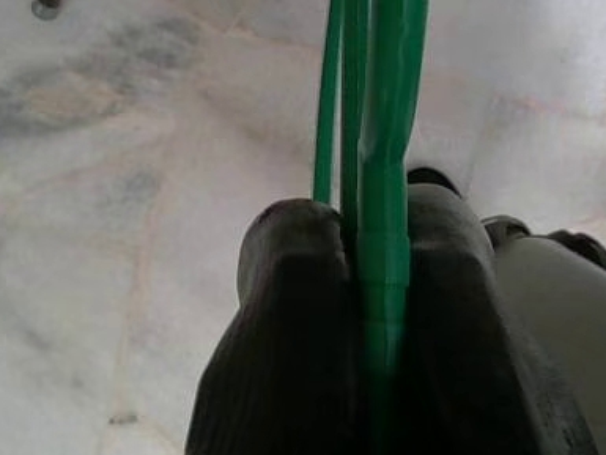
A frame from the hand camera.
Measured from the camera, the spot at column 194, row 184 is 25.3 inches away.
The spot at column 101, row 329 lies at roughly 26.7 inches from the camera.
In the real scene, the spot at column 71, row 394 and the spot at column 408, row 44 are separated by 27.8 inches, point to point.
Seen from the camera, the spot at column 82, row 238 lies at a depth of 26.2 inches.
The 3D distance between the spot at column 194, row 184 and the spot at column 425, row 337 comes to 23.5 inches.
